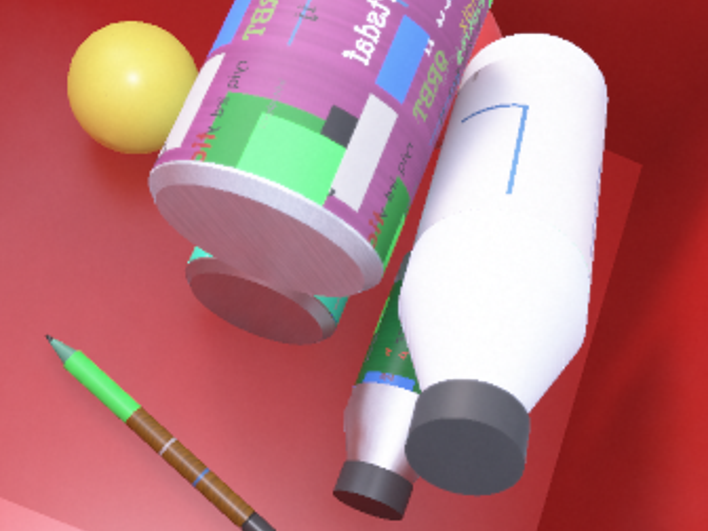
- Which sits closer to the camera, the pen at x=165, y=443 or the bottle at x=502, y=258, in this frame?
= bottle
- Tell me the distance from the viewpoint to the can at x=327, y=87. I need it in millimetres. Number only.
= 285
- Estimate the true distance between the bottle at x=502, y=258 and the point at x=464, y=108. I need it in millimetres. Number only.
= 83
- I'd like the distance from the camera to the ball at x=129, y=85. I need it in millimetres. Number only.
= 433
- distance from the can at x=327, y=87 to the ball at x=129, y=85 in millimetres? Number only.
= 173
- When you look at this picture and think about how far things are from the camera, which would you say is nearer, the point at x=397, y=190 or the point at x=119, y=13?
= point at x=397, y=190
